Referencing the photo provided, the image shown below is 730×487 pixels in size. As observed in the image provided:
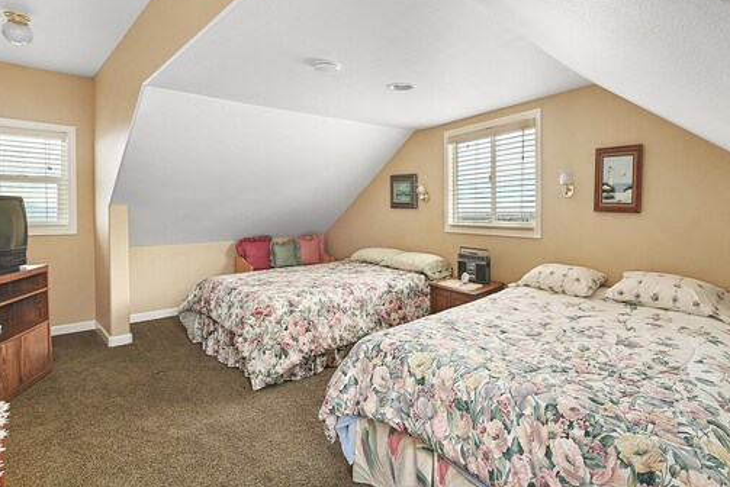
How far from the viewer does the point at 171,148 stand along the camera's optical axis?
3.66m

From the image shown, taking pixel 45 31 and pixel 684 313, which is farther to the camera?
pixel 45 31

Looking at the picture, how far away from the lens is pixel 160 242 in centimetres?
495

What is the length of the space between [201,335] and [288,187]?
74.7 inches

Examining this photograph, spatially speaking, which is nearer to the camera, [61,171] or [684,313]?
[684,313]

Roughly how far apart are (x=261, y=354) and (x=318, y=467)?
3.74 feet

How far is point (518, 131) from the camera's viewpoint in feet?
11.7

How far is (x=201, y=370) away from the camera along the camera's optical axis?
138 inches

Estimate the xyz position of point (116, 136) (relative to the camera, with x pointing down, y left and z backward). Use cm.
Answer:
(-94, 219, -366)

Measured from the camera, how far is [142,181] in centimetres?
391

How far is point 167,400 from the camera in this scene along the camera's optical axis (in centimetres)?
296

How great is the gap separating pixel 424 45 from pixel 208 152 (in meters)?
2.43

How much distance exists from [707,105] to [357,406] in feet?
6.05

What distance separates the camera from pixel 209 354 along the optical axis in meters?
3.86

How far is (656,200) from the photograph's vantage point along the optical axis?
2.70m

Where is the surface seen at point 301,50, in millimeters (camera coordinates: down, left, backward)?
(-1148, 375, -2406)

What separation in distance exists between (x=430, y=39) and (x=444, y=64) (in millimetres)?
401

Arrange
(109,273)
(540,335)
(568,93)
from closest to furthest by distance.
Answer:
(540,335), (568,93), (109,273)

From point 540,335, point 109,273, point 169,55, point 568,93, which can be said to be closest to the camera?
point 540,335

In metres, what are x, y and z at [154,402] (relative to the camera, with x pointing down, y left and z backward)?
(1.13, 1.49, -2.95)

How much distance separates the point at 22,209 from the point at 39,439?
184cm

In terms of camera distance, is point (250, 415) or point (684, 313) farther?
point (250, 415)

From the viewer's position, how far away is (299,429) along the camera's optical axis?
8.34 ft
